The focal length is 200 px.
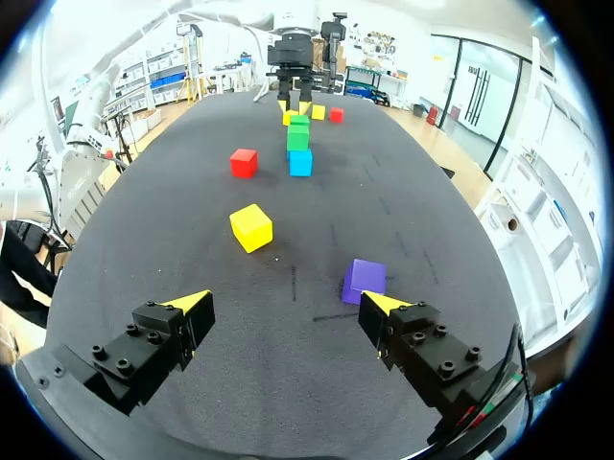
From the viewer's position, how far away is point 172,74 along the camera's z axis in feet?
8.27

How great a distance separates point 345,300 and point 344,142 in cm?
31.1

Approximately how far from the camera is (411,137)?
42.8 cm

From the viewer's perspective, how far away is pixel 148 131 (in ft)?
7.10

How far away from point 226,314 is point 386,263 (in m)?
0.16

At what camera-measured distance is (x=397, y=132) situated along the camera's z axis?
43.5 centimetres

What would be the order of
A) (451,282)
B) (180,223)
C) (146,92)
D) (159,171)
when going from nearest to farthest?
(451,282) < (180,223) < (159,171) < (146,92)

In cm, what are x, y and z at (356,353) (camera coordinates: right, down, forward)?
(5.0, 10.5, 13.5)

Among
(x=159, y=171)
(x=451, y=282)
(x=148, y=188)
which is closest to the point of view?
(x=451, y=282)

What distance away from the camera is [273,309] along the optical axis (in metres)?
0.16

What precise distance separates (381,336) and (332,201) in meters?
0.20

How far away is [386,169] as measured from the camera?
12.27 inches

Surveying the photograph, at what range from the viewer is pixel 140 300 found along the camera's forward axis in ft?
0.49

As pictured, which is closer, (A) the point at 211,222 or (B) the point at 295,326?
(B) the point at 295,326

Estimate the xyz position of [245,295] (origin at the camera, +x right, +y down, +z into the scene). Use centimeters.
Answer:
(-4.4, 6.3, 16.8)

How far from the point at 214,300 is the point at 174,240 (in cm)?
9.3

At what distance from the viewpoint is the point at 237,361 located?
0.420 ft

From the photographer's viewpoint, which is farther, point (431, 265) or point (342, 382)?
point (431, 265)

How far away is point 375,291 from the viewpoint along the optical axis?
0.465ft

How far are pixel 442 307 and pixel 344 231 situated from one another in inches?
5.55

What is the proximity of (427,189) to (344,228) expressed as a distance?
0.19 metres

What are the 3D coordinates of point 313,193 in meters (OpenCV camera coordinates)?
(0.024, -0.040, 0.261)

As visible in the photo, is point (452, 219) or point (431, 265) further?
point (452, 219)
